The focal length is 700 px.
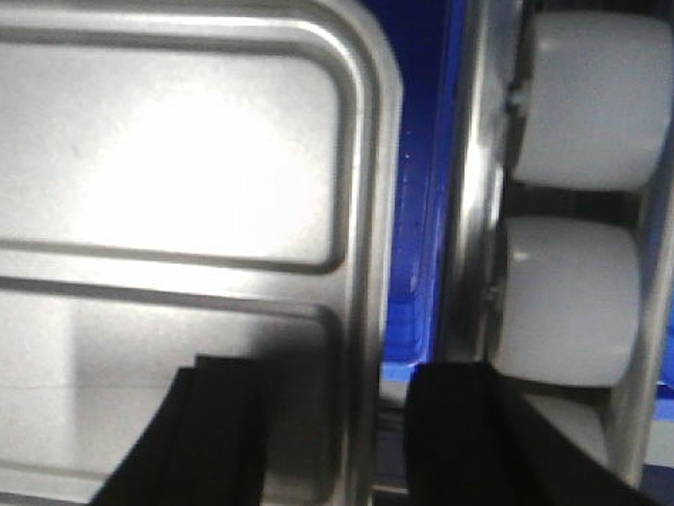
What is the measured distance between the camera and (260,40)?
0.10 metres

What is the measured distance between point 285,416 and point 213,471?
41mm

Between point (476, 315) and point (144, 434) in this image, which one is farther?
point (476, 315)

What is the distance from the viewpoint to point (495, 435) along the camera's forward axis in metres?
0.10

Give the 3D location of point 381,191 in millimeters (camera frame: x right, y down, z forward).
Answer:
(7, -10, 109)

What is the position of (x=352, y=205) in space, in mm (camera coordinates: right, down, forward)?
(3, -7, 111)

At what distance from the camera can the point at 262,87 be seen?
107mm

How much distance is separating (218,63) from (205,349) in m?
0.05

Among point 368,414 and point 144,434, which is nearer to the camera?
point 144,434

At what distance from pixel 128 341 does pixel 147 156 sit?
3.3 centimetres

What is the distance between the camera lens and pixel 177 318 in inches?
4.13

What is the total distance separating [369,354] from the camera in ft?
0.39

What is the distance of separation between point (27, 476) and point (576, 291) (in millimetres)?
107

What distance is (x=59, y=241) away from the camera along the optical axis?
0.391ft

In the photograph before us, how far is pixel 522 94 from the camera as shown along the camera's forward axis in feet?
0.39

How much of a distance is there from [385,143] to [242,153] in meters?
0.02

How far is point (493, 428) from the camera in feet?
0.33

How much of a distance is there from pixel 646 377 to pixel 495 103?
0.06m

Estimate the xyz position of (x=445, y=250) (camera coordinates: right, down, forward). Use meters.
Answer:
(0.021, -0.001, 0.133)

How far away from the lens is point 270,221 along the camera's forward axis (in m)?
0.11

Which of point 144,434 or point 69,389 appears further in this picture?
point 69,389
